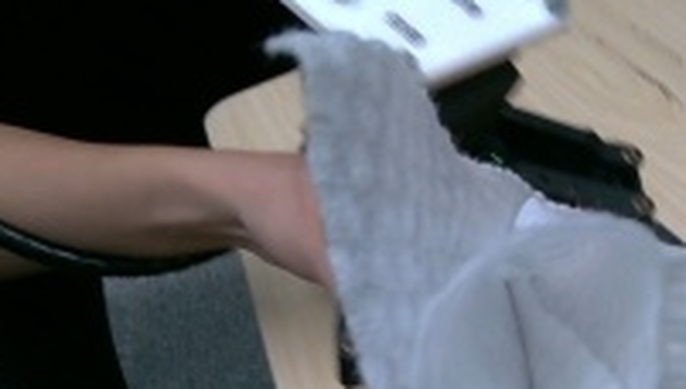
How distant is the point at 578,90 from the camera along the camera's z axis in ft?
1.47

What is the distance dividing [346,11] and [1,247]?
0.20 meters

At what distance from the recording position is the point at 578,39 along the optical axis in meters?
0.49

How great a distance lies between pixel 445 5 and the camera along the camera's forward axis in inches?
8.63

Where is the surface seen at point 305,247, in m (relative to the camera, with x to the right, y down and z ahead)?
(-0.013, 0.020, 0.277)

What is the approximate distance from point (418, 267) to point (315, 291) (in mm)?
303

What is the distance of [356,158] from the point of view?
88mm

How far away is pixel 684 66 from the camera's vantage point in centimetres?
43.4

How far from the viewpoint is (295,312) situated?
37.7 centimetres

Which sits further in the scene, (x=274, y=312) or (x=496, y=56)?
(x=274, y=312)

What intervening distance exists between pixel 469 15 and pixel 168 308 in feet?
4.22

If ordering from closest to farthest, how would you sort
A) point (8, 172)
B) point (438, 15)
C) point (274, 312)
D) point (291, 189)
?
1. point (438, 15)
2. point (291, 189)
3. point (8, 172)
4. point (274, 312)

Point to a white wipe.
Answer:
(523, 353)

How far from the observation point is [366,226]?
0.09m

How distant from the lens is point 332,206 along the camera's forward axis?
0.283ft

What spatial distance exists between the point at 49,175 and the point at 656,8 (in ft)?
1.28

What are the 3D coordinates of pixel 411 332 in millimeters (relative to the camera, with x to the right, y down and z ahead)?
(7, 15, 79)
